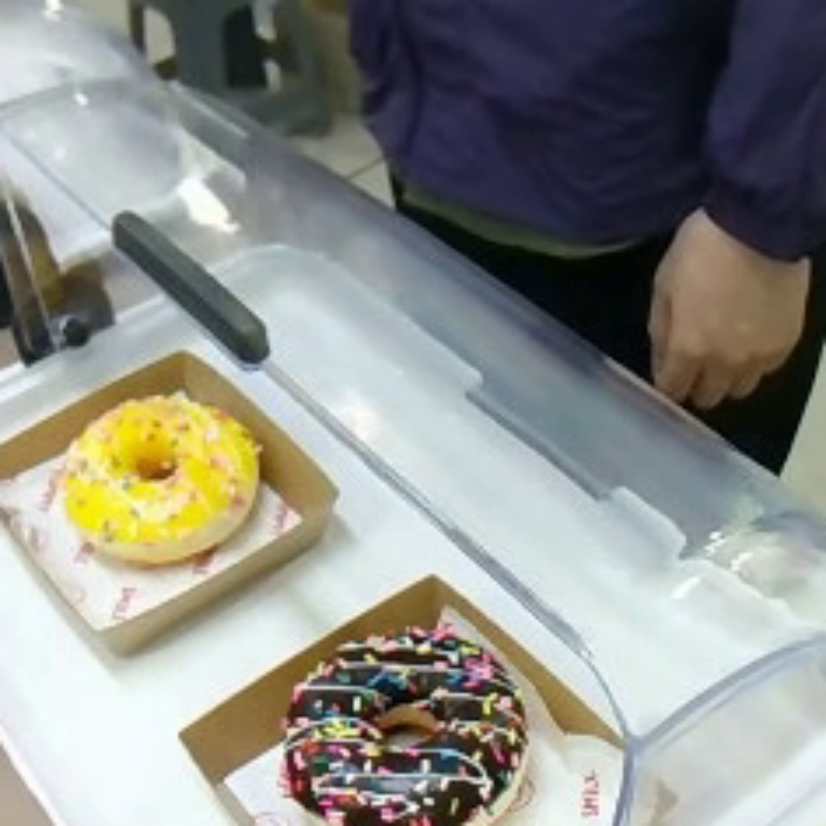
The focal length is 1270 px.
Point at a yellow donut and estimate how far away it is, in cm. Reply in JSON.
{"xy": [166, 474], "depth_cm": 60.3}
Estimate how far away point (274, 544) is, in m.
0.56
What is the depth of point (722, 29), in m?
0.65
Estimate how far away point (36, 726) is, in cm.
52.1
